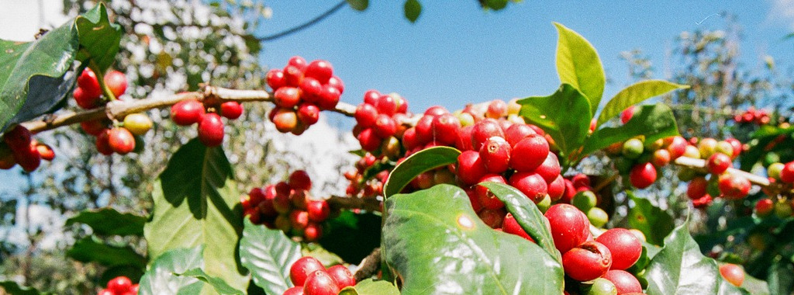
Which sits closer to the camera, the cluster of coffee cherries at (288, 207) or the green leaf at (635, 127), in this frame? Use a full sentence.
Between the cluster of coffee cherries at (288, 207) and the green leaf at (635, 127), the one more in the foreground is the green leaf.
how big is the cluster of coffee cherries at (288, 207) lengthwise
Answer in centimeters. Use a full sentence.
The actual length of the cluster of coffee cherries at (288, 207) is close to 5 cm.
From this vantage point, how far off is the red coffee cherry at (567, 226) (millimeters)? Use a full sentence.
The camera sees the red coffee cherry at (567, 226) at a depth of 197 mm.
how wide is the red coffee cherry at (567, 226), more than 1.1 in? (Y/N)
N
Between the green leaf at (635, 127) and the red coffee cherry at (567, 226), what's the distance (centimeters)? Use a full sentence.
The real-world distance between the green leaf at (635, 127) and the red coffee cherry at (567, 226) is approximately 12 cm.
